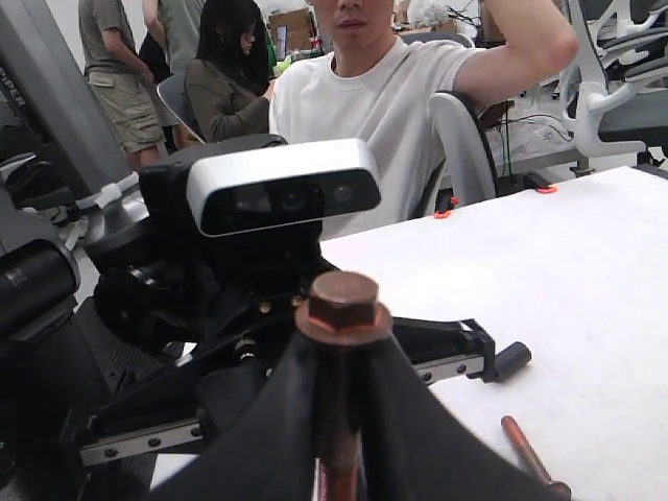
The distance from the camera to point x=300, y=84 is 83.8 centimeters.
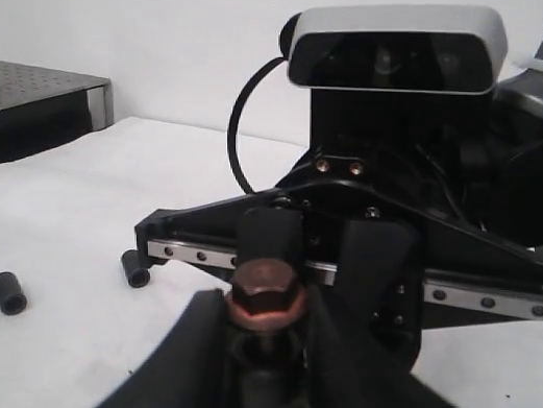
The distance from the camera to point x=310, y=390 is 11.2 centimeters.
